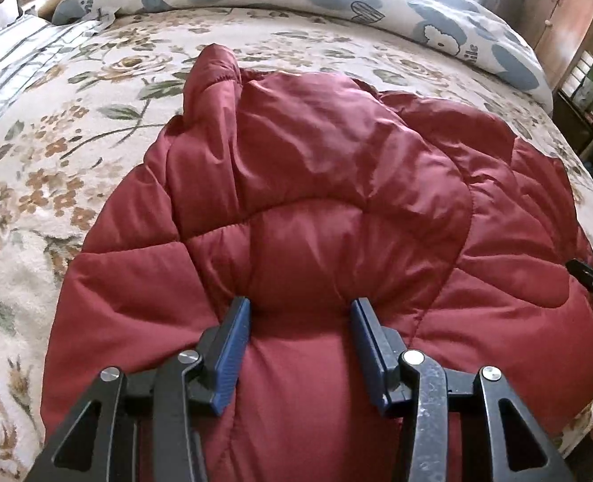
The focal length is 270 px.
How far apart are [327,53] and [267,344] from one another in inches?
20.47

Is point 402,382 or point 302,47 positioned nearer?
point 402,382

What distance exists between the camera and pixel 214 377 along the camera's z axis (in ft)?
0.227

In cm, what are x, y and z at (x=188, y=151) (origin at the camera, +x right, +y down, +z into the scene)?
(-4.9, -4.0, 11.3)

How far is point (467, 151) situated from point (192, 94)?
184mm

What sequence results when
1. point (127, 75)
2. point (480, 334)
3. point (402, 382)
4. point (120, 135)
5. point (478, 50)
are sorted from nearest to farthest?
point (402, 382)
point (480, 334)
point (120, 135)
point (127, 75)
point (478, 50)

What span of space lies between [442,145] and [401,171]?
0.064 meters

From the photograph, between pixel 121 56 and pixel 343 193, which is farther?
pixel 121 56

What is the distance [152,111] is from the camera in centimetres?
27.8

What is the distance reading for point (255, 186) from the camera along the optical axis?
11.6 centimetres

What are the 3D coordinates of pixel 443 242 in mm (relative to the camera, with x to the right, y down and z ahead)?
(73, 1, 123)

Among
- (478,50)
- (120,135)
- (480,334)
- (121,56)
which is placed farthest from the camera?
(478,50)

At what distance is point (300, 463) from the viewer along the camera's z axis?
72mm

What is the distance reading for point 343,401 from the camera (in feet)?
0.282

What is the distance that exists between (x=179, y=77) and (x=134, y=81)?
0.252 feet

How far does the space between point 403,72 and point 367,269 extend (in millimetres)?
520

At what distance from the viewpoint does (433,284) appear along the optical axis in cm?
11.7

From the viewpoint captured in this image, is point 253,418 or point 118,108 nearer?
point 253,418

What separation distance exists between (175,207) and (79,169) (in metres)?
0.223

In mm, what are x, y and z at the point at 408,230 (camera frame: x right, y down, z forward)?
(54, -5, 125)

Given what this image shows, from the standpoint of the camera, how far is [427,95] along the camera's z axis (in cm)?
41.5

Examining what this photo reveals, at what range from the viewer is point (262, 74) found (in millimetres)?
167

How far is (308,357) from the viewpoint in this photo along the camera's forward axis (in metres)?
0.099
